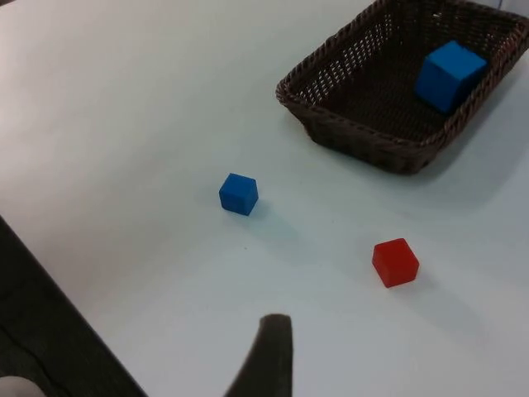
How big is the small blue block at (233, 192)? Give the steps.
Actual span ≈ 4.1 cm
Endpoints: (219, 188), (257, 199)
Span in pixels = √((257 − 219)² + (199 − 188)²) = 40 px
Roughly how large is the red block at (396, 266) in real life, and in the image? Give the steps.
Actual span ≈ 3.8 cm
Endpoints: (388, 241), (402, 283)
Span in pixels = √((402 − 388)² + (283 − 241)²) = 44 px
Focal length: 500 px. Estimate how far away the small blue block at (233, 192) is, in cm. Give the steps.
Depth = focal length × actual span / span in pixels = 500 × 4.1 / 40 = 51.2 cm
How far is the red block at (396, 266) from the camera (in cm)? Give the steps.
Depth = focal length × actual span / span in pixels = 500 × 3.8 / 44 = 43.2 cm
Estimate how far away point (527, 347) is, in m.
0.411
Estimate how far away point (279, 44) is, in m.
0.721
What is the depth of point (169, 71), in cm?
69.0
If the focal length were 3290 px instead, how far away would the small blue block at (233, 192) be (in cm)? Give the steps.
Depth = focal length × actual span / span in pixels = 3290 × 4.1 / 40 = 337.2 cm
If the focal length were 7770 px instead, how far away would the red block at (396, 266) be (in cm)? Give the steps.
Depth = focal length × actual span / span in pixels = 7770 × 3.8 / 44 = 671.0 cm
